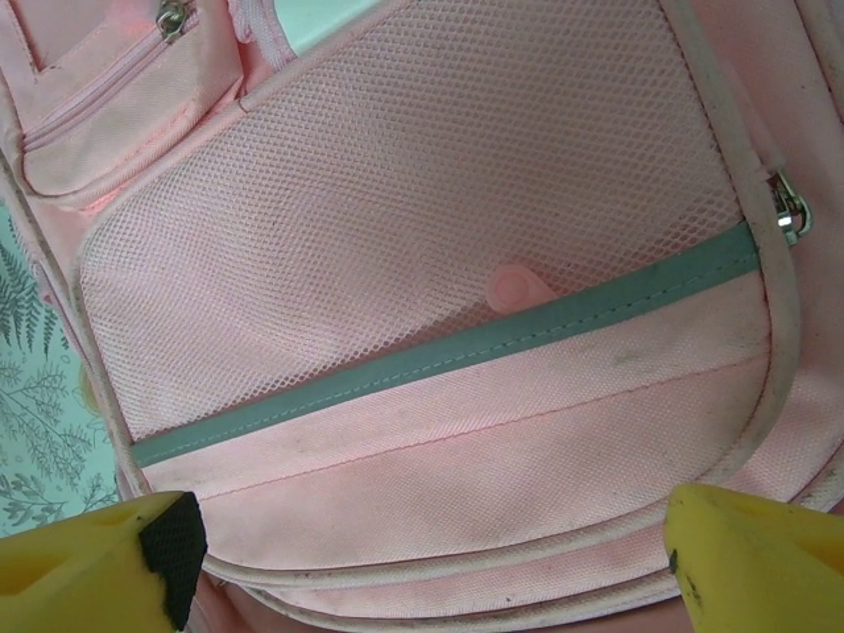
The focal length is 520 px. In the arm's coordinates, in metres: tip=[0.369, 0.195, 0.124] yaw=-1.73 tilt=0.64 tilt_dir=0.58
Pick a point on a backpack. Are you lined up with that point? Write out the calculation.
Backpack: at (423, 282)
Going straight down, the gripper lands at: (512, 452)
Offset right in the picture ≈ -0.023 m
Offset up in the picture ≈ 0.046 m
Picture right, in the arm's axes = (cos(yaw), sin(yaw)) = (cos(-1.73), sin(-1.73)) = (-0.159, -0.987)
Picture up, in the arm's axes = (-sin(yaw), cos(yaw)) = (0.987, -0.159)
Move = offset right × picture right + offset up × picture up = -0.023 × (-0.159, -0.987) + 0.046 × (0.987, -0.159) = (0.049, 0.015) m
New position = tip + move = (0.369, 0.195) + (0.049, 0.015) = (0.418, 0.210) m
Length of the move = √(0.049² + 0.015²) = 0.051 m
Lined up (within 0.02 m)? 0.051 ≥ 0.02, so no
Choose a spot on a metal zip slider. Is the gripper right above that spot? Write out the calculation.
Metal zip slider: at (793, 210)
Going straight down, the gripper lands at: (512, 452)
Offset right in the picture ≈ 0.065 m
Offset up in the picture ≈ 0.058 m
Picture right, in the arm's axes = (cos(yaw), sin(yaw)) = (cos(-1.73), sin(-1.73)) = (-0.159, -0.987)
Picture up, in the arm's axes = (-sin(yaw), cos(yaw)) = (0.987, -0.159)
Move = offset right × picture right + offset up × picture up = 0.065 × (-0.159, -0.987) + 0.058 × (0.987, -0.159) = (0.047, -0.073) m
New position = tip + move = (0.369, 0.195) + (0.047, -0.073) = (0.416, 0.122) m
Length of the move = √(0.047² + (-0.073)²) = 0.087 m
Lined up (within 0.02 m)? 0.087 ≥ 0.02, so no
